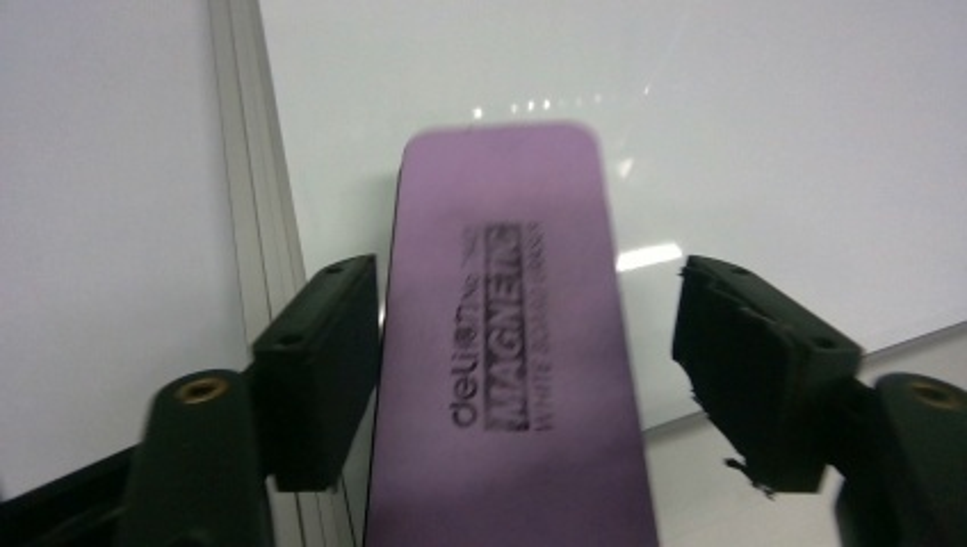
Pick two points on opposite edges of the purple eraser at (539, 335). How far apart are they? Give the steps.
Real span ≈ 4.7 cm
Edges: (386, 335), (623, 335)
Span in the image = 623 − 386 = 237 px
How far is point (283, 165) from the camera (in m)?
0.165
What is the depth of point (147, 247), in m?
0.152
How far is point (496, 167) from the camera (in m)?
0.137
